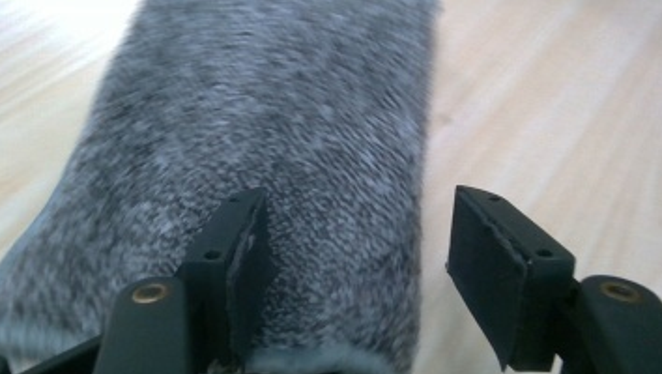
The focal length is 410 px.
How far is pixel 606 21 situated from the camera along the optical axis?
18.4 centimetres

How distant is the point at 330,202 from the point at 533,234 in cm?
5.1

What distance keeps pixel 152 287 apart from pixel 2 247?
85 millimetres

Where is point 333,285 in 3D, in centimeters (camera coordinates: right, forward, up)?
(0.1, 9.6, -2.3)

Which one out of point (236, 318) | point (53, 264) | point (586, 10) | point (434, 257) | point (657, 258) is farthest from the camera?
point (586, 10)

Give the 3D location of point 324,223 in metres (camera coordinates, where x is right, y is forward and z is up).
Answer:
(-0.002, 0.105, -0.009)

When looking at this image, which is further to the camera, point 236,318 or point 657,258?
point 657,258

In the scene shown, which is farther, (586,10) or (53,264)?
(586,10)

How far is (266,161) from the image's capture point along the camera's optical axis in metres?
0.117

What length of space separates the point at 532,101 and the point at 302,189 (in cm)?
10.5

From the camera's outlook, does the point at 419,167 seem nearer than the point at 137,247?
No

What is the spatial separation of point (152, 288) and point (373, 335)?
1.92 inches

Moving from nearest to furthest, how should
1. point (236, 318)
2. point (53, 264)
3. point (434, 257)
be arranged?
point (236, 318), point (53, 264), point (434, 257)

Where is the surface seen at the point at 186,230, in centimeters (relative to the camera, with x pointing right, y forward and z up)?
(-3.6, 10.0, -1.1)

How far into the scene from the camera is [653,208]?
14.4cm

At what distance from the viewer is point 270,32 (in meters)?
0.159

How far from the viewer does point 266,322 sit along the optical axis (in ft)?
0.298

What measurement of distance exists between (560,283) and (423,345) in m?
0.060

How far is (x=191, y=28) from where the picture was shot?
0.156 metres

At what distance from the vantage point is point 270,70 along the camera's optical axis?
0.474ft

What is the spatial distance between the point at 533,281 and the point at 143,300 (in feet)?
0.212

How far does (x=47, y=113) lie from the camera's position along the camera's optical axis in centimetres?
14.0

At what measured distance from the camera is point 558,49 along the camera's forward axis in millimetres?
174
